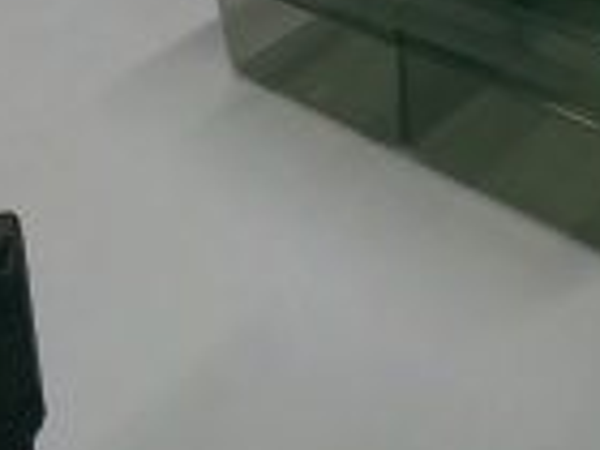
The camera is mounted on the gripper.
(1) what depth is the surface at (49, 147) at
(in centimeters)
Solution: approx. 24.8 cm
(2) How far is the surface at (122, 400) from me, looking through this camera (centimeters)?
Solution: approx. 18.3 cm
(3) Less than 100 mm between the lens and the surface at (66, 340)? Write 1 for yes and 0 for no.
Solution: 0
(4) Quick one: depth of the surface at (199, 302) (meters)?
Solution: approx. 0.201 m
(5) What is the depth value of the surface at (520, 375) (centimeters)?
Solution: approx. 17.7 cm
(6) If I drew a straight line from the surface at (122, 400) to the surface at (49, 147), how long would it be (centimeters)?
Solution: approx. 9.0 cm
